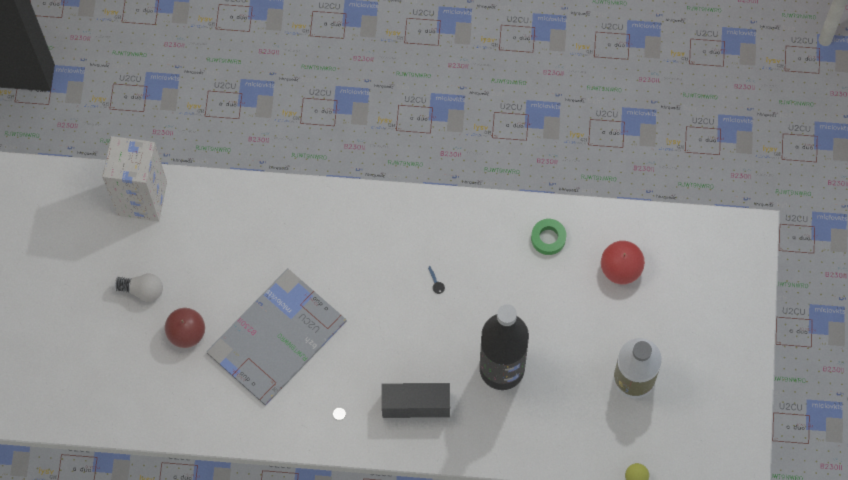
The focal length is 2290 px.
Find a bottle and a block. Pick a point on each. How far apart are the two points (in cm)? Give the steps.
Bottle: pixel (503, 349), depth ~ 361.2 cm
Block: pixel (415, 400), depth ~ 373.6 cm
Difference in the image plane ~ 16.5 cm
Depth difference = 373.6 - 361.2 = 12.4 cm
Straight-line distance = sqrt(difference in the image plane**2 + depth difference**2) = sqrt(16.5**2 + 12.4**2) = 20.6 cm
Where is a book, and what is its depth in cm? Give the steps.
Pixel: (276, 336)
Edge pixels: (236, 378), (317, 294)
Apparent span = sqrt((317 - 236)**2 + (378 - 294)**2) = 117 px
Real span ~ 19.7 cm
Distance = focal length * real span / apparent span = 2290 * 19.7 / 117 = 385.6 cm
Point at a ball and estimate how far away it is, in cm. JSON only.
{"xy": [637, 472], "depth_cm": 371.4}
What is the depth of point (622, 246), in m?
3.82
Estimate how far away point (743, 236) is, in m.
3.89
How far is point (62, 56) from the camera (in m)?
4.87
